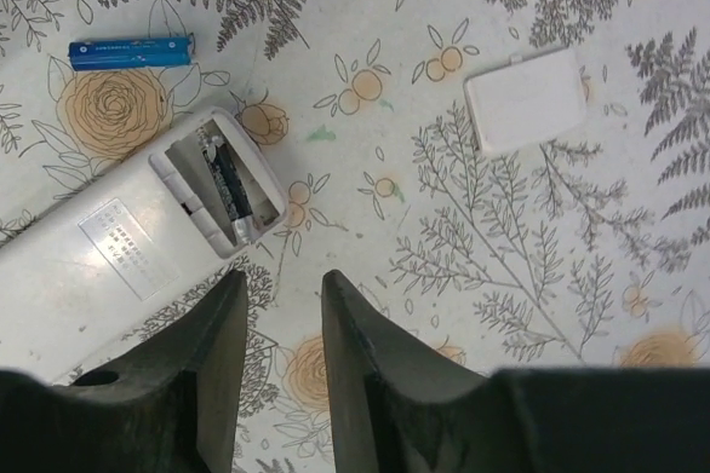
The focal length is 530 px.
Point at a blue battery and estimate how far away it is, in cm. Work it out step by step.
Pixel: (125, 53)
Opposite edges: (69, 56), (190, 50)
Apparent size = √((190 − 69)² + (56 − 50)²) = 121 px
Physical size ≈ 4.2 cm
Distance = focal length × physical size ÷ apparent size = 530 × 4.2 ÷ 121 = 18.4 cm
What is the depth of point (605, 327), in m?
0.26
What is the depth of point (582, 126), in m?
0.23
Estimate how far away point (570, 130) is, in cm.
22.0
